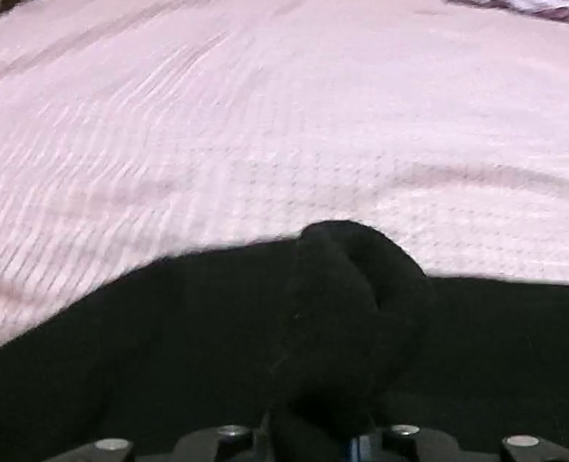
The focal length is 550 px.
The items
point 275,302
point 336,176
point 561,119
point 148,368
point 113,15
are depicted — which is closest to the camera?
point 148,368

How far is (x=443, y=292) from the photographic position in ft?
0.91

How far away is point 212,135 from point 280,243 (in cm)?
15.6

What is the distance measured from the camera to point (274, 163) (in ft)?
1.23

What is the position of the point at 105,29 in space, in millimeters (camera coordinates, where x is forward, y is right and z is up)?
(733, -257, 293)

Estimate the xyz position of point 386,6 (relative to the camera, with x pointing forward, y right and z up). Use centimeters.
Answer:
(103.6, 19.7, 45.4)

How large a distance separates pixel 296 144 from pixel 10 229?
0.687ft

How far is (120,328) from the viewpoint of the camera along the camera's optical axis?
0.23 meters

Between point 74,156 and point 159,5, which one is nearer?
point 74,156

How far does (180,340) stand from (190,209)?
114 mm

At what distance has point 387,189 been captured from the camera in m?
0.36

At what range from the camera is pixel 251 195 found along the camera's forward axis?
0.34m

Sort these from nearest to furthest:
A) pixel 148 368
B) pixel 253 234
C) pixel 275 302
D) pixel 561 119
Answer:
1. pixel 148 368
2. pixel 275 302
3. pixel 253 234
4. pixel 561 119

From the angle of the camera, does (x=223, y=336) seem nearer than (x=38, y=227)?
Yes

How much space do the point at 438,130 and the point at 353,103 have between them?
94 mm

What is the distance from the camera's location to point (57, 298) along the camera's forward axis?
0.844 ft

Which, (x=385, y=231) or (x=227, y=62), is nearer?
(x=385, y=231)

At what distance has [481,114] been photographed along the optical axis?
0.53 metres

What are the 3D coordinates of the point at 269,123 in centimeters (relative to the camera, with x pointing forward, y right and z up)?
(45.0, -1.3, 8.8)

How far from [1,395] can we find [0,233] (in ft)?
0.43

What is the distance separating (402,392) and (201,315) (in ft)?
0.31

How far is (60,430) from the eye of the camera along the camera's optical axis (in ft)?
0.57

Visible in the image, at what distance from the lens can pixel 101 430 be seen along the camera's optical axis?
0.18 meters
